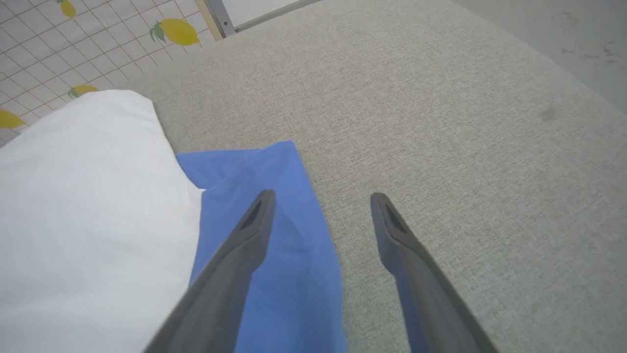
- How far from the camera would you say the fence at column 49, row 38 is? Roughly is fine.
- Roughly 58 centimetres.
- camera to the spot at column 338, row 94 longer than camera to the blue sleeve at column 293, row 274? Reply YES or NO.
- YES.
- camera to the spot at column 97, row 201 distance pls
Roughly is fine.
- Roughly 18 centimetres.
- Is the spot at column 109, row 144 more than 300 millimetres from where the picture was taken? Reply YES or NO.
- NO.
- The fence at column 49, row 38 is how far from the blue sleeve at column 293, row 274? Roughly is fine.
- Roughly 90 centimetres.
